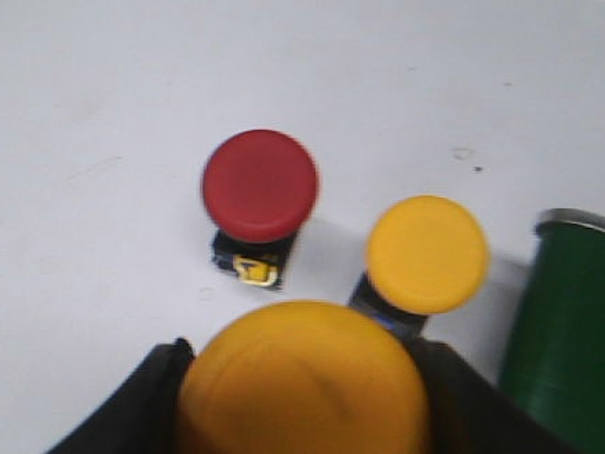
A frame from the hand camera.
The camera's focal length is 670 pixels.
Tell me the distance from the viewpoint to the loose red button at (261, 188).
The depth is 214 millimeters.
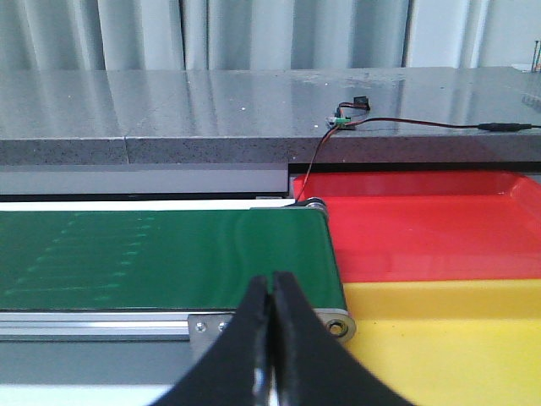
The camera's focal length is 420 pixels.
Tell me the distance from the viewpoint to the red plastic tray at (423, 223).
The depth is 527 millimeters.
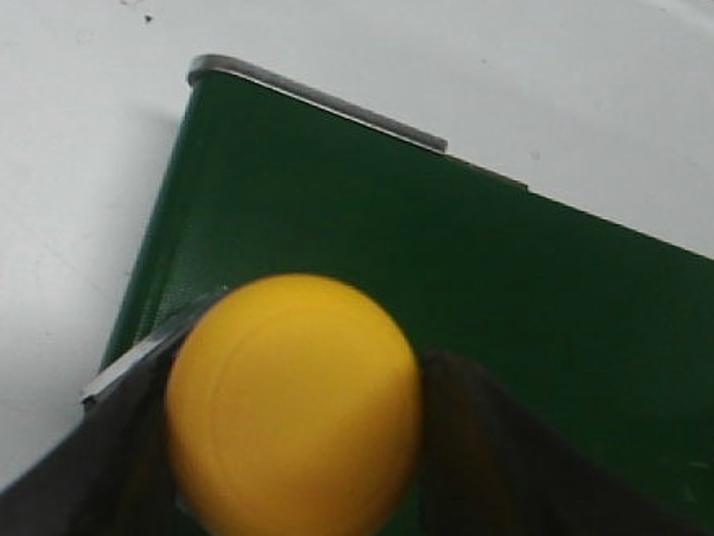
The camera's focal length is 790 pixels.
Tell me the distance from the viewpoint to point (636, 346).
The depth is 269 millimeters.
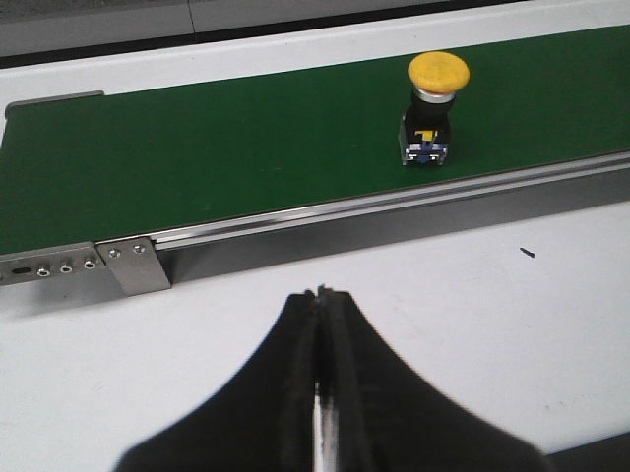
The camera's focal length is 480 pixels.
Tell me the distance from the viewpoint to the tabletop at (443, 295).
The depth is 371 millimeters.
